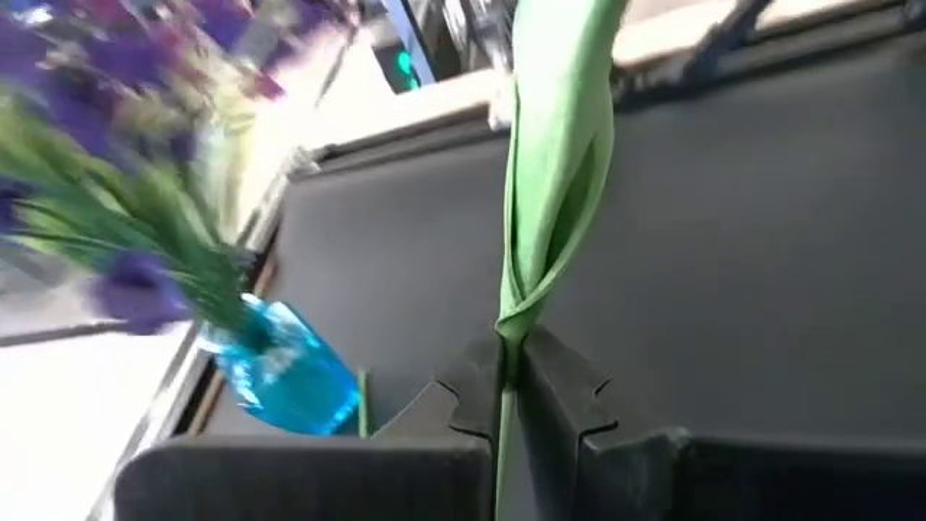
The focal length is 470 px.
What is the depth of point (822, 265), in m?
0.322
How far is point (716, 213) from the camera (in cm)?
37.9
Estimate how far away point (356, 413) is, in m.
0.376
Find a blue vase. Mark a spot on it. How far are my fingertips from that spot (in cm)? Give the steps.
Where the fingertips would meet: at (509, 346), depth ≈ 11.0 cm
Blue vase: at (291, 378), depth ≈ 31.6 cm
Forward = object depth − fingertip depth = 31.6 − 11.0 = 20.6 cm
Right of the fingertips ≈ -12.8 cm
Down from the fingertips ≈ 5.8 cm
Distance = √(forward² + right² + down²) = √(20.6² + (-12.8)² + 5.8²) = 24.9 cm
